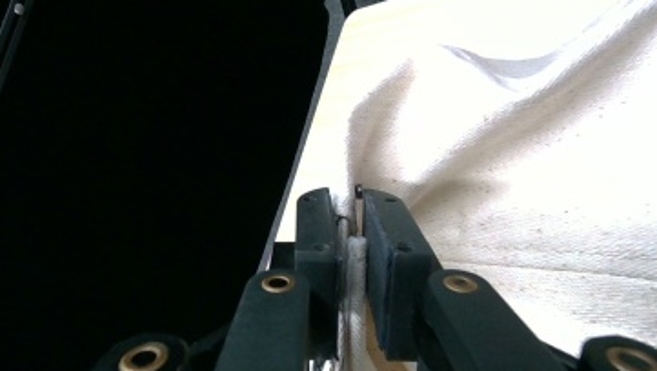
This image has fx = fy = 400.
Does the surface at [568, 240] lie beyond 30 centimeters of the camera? no
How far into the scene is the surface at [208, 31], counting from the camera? 120.0 centimeters
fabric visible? yes
